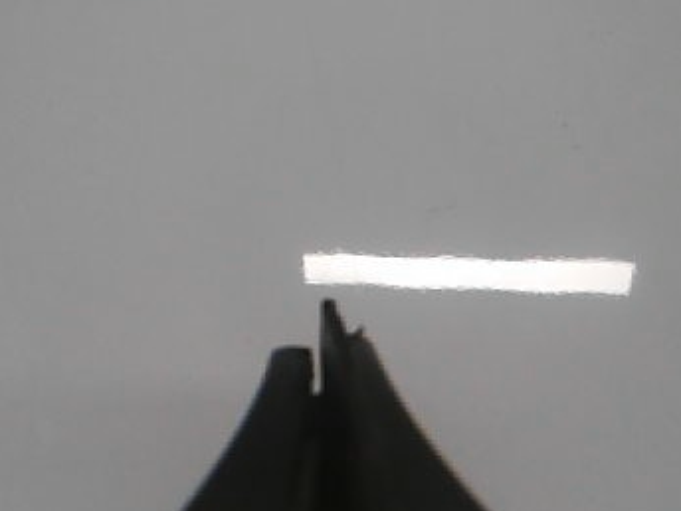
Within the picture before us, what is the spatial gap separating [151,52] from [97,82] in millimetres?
22

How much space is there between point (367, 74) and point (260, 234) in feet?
0.226

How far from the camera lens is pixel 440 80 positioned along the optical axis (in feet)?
1.108

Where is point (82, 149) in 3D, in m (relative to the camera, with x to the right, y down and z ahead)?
(-0.094, -0.038, 0.349)

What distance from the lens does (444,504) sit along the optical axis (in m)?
0.082

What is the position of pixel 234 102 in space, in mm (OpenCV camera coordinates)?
(-38, -55, 343)

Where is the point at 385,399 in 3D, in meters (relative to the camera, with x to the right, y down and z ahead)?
(0.004, 0.014, 0.100)

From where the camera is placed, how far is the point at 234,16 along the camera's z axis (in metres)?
0.339

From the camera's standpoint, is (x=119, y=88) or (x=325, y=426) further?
(x=119, y=88)

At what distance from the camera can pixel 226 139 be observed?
13.62 inches

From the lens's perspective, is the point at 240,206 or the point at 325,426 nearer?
the point at 325,426

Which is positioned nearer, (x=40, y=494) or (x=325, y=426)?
(x=325, y=426)

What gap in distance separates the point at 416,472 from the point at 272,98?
0.268 meters

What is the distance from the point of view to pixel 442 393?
33.1 cm

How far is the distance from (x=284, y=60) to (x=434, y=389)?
0.410 feet

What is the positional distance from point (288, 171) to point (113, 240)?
2.69 inches

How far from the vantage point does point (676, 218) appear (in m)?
0.331

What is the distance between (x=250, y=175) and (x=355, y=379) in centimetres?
24.9

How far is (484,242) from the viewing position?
338 mm

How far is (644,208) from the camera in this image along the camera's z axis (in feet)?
1.092

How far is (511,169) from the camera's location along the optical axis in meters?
0.339
